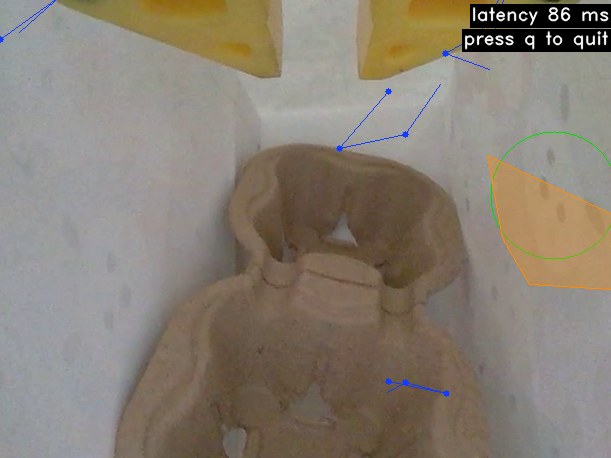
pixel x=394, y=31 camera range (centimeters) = 7.2
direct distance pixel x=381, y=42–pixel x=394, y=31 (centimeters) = 0.3
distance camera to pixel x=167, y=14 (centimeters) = 7.1
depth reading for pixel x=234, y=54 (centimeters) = 8.1
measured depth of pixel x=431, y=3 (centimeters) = 7.1
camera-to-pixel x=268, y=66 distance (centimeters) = 8.5
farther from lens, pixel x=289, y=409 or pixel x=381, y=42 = pixel x=289, y=409
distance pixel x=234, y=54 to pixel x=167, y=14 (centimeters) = 1.3
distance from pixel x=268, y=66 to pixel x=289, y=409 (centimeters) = 9.9
